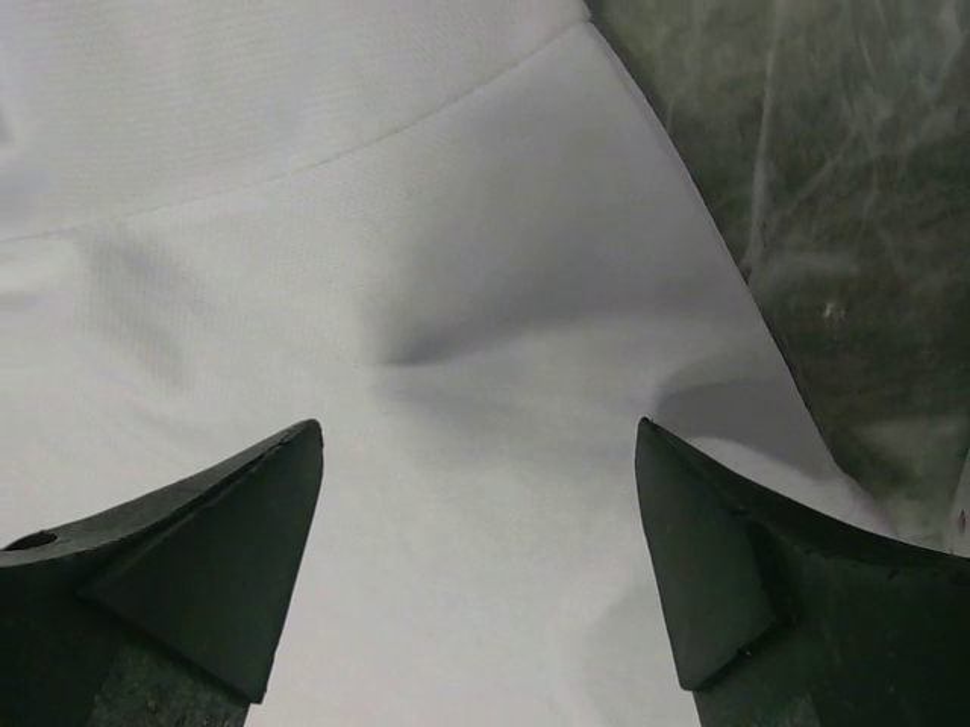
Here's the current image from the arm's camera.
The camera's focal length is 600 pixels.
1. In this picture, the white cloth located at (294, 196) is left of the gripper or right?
left
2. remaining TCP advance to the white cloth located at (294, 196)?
0.042 m
